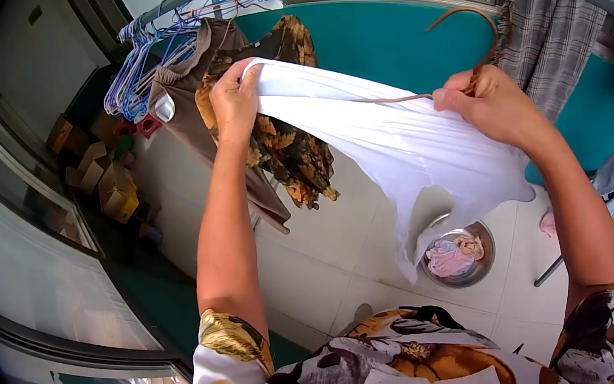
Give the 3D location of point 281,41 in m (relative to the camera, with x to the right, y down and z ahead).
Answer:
(-0.080, -0.369, 0.570)

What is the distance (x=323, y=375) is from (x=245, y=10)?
1347 millimetres

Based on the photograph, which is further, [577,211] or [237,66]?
[237,66]

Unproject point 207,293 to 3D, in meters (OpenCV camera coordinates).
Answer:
(-0.124, 0.119, 0.280)

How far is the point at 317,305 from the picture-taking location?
4.724ft

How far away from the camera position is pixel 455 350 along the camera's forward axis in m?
0.18

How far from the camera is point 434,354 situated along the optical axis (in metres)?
0.19

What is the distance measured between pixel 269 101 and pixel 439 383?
370 mm

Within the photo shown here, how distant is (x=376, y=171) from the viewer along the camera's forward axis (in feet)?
1.29

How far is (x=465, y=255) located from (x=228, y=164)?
1328mm

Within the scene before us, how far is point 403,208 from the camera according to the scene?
463mm

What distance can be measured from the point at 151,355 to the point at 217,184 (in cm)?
64.0

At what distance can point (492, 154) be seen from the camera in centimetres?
25.6

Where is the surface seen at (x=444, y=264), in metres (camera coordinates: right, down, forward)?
(0.695, 0.384, 1.176)

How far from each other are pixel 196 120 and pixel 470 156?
57.8 centimetres

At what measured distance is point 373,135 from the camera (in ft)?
0.99

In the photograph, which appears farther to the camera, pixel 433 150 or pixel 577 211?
pixel 433 150

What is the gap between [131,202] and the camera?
181.4cm

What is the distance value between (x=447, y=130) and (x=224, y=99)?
268mm

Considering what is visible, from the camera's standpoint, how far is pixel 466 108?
0.19 metres
